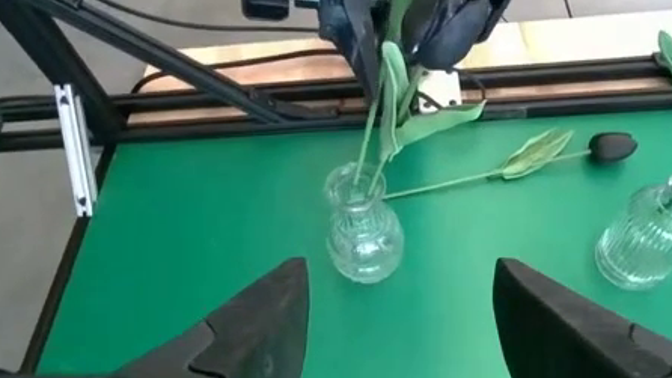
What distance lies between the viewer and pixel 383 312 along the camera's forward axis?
46.8 centimetres

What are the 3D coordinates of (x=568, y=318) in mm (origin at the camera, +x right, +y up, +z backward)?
(36, -20, -74)

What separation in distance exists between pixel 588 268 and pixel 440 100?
253 mm

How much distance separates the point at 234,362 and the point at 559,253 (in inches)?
18.82

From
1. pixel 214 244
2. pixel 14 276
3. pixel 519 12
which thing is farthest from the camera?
pixel 519 12

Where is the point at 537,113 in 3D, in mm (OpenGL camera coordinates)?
(241, 90, -572)

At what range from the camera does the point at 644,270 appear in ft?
1.376

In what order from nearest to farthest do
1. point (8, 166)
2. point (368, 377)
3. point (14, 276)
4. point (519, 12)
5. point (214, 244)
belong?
point (368, 377), point (214, 244), point (14, 276), point (8, 166), point (519, 12)

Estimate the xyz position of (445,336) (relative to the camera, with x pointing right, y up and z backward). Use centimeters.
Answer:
(10.2, -13.7, -44.6)

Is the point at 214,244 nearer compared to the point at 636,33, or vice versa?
the point at 214,244

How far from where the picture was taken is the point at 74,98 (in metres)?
0.572

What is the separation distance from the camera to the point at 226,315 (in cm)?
7.6

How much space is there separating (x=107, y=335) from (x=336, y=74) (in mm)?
406

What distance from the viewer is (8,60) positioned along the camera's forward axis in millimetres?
2251

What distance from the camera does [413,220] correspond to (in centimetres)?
52.1

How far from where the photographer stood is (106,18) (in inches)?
19.70

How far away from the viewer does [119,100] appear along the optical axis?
66.8 centimetres

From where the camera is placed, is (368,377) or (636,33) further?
(636,33)

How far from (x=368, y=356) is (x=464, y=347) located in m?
0.089

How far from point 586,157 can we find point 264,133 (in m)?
0.382

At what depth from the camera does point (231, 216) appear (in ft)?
1.829

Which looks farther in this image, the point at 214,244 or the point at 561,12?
the point at 561,12

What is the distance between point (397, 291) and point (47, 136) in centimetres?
50.2
